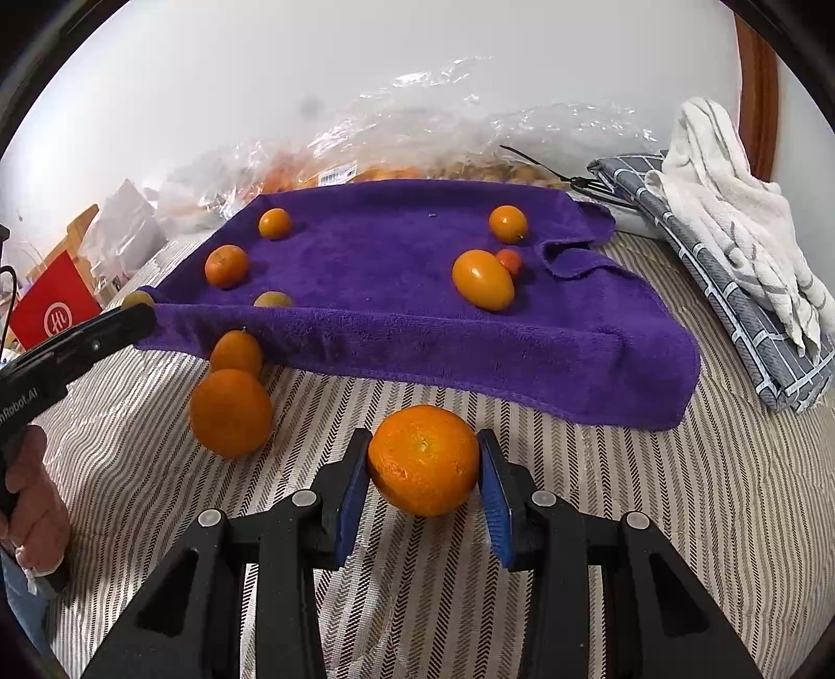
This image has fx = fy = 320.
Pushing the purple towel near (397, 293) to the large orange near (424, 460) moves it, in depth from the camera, closer
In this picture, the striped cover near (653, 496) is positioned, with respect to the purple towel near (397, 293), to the right.
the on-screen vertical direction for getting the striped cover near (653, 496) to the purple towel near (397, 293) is up
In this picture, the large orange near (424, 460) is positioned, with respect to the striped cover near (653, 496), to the left.
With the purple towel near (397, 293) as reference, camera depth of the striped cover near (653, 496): closer.
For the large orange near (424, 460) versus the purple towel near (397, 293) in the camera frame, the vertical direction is down.
